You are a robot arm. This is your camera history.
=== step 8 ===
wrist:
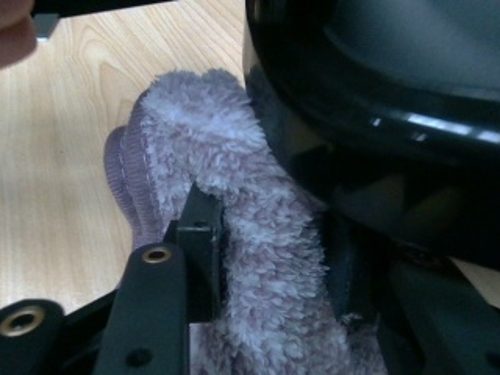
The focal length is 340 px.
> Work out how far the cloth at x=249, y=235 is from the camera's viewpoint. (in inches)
3
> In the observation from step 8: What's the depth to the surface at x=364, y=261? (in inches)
3
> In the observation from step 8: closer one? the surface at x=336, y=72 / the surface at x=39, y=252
surface at x=336, y=72
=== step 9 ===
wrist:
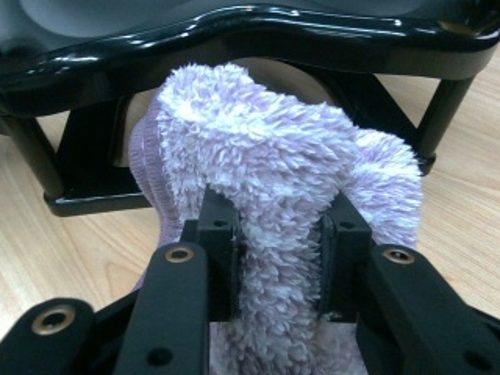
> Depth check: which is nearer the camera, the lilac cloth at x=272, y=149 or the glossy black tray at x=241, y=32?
lilac cloth
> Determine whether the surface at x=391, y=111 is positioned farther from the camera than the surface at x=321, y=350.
yes
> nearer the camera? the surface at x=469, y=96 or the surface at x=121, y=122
surface at x=121, y=122
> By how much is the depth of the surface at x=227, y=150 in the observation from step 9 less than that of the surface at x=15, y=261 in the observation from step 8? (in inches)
2
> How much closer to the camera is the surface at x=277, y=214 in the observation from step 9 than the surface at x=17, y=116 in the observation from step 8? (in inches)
5
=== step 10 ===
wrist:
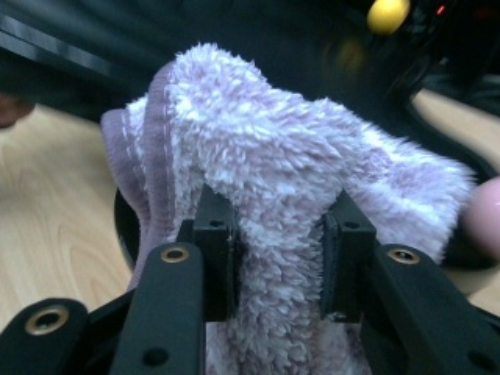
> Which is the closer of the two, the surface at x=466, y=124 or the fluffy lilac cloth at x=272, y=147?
fluffy lilac cloth at x=272, y=147
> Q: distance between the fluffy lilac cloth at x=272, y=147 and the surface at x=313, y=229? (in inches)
1
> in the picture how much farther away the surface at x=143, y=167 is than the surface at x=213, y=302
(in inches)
2
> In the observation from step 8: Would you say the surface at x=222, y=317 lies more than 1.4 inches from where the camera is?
yes
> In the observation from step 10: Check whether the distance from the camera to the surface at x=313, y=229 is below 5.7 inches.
yes
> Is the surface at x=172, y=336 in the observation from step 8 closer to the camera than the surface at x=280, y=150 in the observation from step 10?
yes
